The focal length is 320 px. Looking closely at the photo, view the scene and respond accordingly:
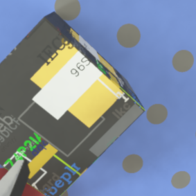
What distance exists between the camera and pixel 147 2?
202 mm

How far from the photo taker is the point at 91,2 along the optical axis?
20.0cm

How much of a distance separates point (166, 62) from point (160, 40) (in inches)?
0.62

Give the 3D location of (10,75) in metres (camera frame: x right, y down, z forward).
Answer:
(-0.037, -0.010, 0.146)

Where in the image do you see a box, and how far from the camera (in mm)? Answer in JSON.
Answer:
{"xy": [48, 107], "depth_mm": 151}

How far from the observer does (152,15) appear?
0.671 feet

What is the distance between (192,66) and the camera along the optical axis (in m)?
0.22

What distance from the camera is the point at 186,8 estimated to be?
0.670ft

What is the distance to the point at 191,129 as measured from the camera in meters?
0.23

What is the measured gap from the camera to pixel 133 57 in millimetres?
212

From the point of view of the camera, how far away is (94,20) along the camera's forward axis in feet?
0.67

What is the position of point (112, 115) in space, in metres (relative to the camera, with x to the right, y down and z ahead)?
(0.007, 0.009, 0.154)
